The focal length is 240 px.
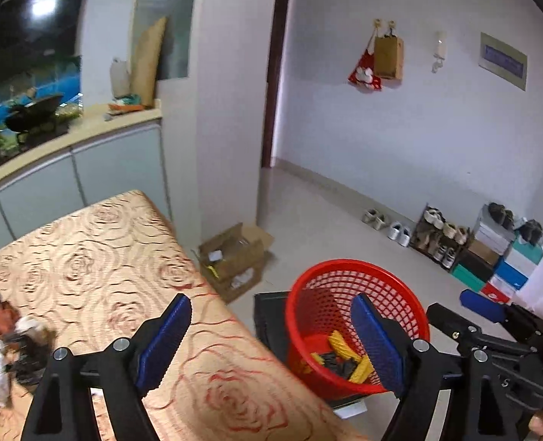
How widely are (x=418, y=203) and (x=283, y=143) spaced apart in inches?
53.81

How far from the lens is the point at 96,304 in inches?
8.66

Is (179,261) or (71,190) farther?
(71,190)

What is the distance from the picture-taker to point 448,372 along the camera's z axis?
0.166ft

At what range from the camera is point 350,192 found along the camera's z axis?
1939 millimetres

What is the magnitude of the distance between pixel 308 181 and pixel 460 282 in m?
1.560

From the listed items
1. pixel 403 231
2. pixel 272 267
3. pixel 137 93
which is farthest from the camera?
pixel 403 231

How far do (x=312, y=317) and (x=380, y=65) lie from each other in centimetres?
166.4

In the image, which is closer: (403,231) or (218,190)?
(218,190)

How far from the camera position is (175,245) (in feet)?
1.073

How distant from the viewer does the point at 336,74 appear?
5.184 ft

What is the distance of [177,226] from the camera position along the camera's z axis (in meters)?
1.084

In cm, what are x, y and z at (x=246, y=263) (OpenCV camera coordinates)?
(-10.6, 18.2, 99.4)

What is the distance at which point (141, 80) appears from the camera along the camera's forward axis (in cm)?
75.2

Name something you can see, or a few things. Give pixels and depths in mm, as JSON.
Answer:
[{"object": "dark stool", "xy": [269, 319], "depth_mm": 446}, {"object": "open cardboard box", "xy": [235, 257], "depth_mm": 936}, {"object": "gold rose-patterned cloth", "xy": [116, 257], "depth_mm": 288}]

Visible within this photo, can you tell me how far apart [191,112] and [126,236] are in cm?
50.1

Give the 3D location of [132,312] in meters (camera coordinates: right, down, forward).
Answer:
(-0.161, 0.104, 0.223)

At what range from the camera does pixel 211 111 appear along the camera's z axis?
2.291 ft
